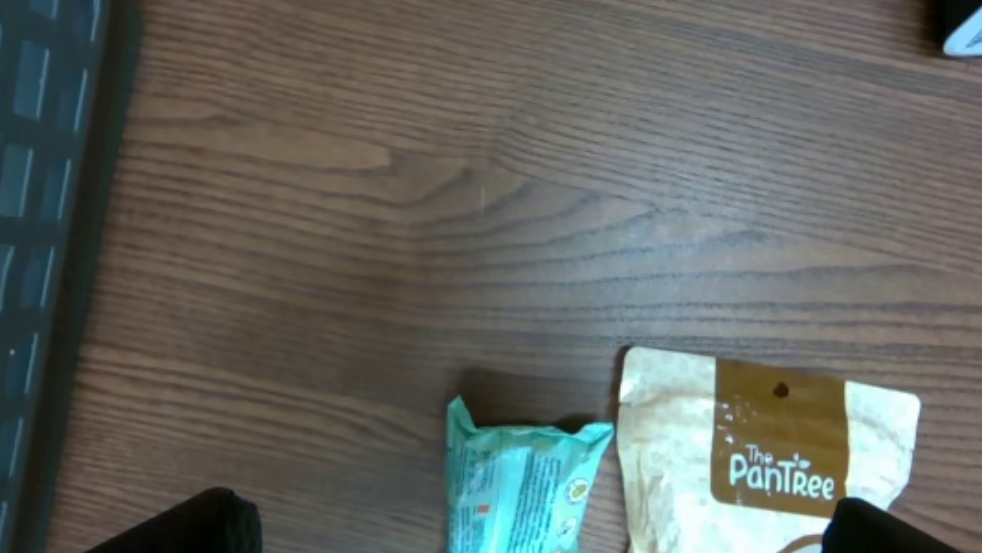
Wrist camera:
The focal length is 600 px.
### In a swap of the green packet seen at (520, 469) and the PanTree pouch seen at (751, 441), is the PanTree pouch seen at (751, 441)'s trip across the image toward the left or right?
left

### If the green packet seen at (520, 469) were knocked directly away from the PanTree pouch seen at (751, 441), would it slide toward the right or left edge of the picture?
left

